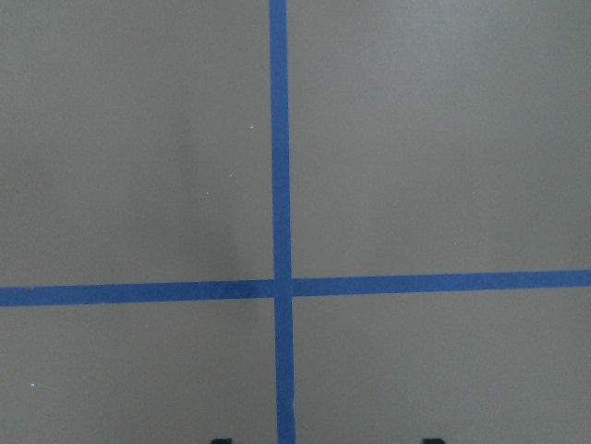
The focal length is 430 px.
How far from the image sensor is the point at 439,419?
250 mm

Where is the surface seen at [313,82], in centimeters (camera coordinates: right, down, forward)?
(1.1, -8.3, 25.2)

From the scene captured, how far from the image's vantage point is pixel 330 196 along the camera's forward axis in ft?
0.819

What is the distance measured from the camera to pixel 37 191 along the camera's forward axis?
0.234 meters

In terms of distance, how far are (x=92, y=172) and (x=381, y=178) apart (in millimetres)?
164

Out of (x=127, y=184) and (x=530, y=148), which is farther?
(x=530, y=148)

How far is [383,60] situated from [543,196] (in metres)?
0.128

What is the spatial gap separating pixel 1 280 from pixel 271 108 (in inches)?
6.88

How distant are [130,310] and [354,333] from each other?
4.96 inches

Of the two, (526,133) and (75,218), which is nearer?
(75,218)

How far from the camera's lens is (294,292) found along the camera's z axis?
0.245 m

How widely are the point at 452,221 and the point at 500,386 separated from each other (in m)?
0.102

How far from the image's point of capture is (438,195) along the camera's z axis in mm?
256

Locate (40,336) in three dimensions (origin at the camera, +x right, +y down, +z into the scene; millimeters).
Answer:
(-138, 61, 230)

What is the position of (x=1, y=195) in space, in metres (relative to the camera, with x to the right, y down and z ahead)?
(-0.160, -0.015, 0.232)

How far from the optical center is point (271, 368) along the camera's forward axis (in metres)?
0.242

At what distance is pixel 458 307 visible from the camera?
25.5cm

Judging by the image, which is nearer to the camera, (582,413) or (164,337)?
(164,337)

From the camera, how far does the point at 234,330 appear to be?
0.240 metres

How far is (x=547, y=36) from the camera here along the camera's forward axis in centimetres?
26.9

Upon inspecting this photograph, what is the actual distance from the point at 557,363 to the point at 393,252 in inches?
4.79
